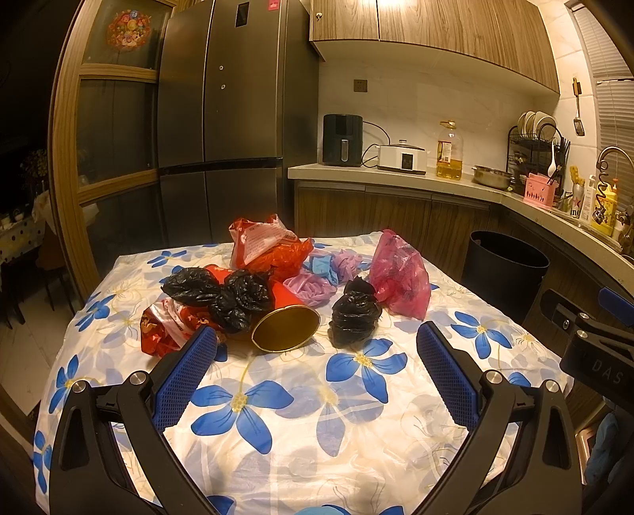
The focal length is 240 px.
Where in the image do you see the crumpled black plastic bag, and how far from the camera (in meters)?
(356, 313), 0.293 meters

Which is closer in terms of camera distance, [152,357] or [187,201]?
[152,357]

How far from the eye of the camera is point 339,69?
1.23 m

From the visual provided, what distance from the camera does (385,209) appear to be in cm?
102.0

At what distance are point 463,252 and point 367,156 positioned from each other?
2.536 ft

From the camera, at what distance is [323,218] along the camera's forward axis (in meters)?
1.10

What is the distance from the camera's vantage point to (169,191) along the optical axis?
1088 millimetres

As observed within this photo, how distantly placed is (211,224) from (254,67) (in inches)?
29.31

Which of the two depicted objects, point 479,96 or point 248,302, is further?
point 479,96

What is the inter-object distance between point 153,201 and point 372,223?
3.985ft

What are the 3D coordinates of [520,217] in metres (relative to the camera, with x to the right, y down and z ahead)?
(0.807, -0.165, 0.702)

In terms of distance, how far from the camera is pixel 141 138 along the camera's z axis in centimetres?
99.7

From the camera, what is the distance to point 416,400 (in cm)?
21.6

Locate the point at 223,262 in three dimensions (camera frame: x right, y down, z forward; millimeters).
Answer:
(-194, 6, 492)

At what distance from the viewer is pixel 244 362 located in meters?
0.25

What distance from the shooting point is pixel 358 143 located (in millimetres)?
1243

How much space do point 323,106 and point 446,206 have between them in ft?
3.31
